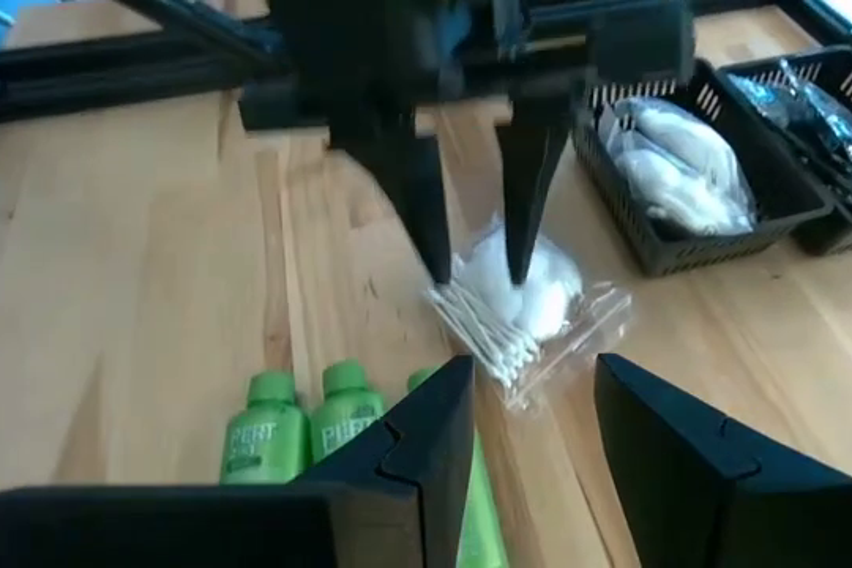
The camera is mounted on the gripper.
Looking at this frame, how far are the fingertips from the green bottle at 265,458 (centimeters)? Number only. 18
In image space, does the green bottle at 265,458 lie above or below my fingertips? below
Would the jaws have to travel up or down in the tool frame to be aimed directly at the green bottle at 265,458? down
